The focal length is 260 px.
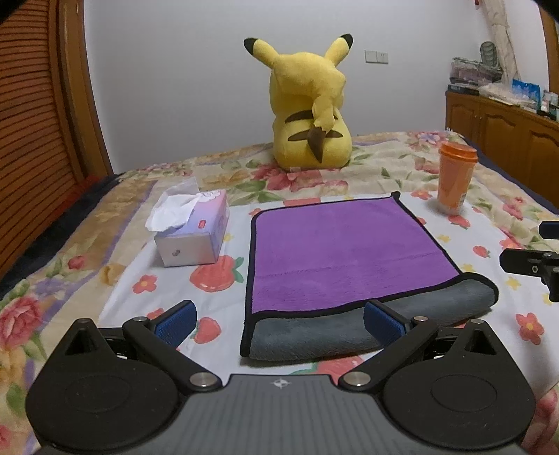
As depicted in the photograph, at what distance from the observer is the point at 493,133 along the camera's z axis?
43.95 inches

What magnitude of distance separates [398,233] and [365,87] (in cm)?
154.5

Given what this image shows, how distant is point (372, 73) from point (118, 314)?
1878 millimetres

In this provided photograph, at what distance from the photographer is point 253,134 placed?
1633mm

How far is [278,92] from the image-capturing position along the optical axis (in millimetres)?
660

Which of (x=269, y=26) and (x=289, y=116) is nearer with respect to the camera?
(x=289, y=116)

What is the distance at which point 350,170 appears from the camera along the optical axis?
686 mm

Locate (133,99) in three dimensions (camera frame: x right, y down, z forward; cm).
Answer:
(-103.1, -98.4, 137.8)

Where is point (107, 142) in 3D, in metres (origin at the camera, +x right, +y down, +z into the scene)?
(-1.311, -0.740, 1.519)

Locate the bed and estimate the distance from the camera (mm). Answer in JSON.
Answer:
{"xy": [87, 266], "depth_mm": 410}

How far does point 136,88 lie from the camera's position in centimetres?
133.8

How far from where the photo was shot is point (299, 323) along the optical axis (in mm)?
263

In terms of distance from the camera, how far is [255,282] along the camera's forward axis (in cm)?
33.7

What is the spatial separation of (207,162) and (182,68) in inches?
39.29

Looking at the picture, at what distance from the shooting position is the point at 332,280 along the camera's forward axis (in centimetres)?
32.9

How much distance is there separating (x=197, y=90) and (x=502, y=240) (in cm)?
174.5

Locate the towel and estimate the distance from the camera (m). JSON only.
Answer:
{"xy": [342, 245], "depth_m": 0.387}

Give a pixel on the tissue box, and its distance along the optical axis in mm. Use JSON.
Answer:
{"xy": [196, 235], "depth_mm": 358}

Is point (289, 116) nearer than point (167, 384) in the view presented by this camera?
No

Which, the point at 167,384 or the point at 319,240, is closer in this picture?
the point at 167,384
